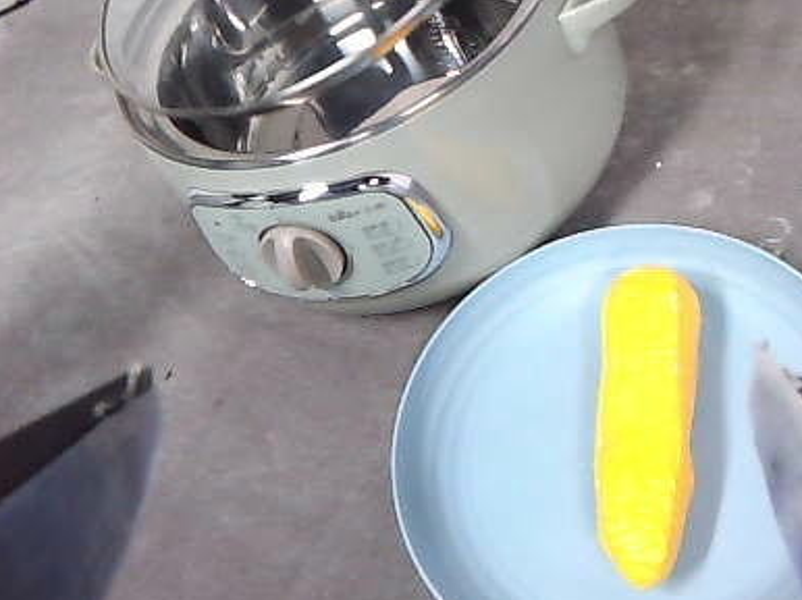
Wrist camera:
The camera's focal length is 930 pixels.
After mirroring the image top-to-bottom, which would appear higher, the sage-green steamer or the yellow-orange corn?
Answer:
the yellow-orange corn
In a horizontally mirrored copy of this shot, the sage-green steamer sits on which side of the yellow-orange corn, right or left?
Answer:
right
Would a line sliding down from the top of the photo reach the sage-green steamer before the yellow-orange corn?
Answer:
yes
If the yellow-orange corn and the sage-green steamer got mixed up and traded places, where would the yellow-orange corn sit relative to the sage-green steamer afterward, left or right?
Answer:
left
